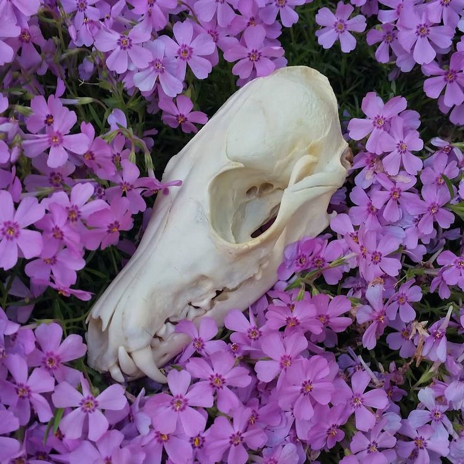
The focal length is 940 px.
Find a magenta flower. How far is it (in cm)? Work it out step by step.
Pixel: (87, 408)
Endpoints: (55, 406), (127, 402)
Size in pixels = √((127 − 55)² + (406 − 402)²) = 72 px
Real size ≈ 2.2 cm
Depth = focal length × real size ÷ size in pixels = 940 × 2.2 ÷ 72 = 28.7 cm
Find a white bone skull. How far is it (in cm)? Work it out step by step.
Pixel: (223, 220)
Endpoints: (110, 371), (329, 84)
Size in pixels = √((329 − 110)² + (371 − 84)²) = 361 px
Real size ≈ 12.2 cm
Depth = focal length × real size ÷ size in pixels = 940 × 12.2 ÷ 361 = 31.8 cm
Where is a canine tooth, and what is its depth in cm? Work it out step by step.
Pixel: (148, 364)
Endpoints: (137, 350), (162, 382)
Size in pixels = √((162 − 137)² + (382 − 350)²) = 41 px
Real size ≈ 1.4 cm
Depth = focal length × real size ÷ size in pixels = 940 × 1.4 ÷ 41 = 32.1 cm
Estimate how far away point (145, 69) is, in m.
0.336
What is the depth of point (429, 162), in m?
0.349
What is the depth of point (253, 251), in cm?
31.7
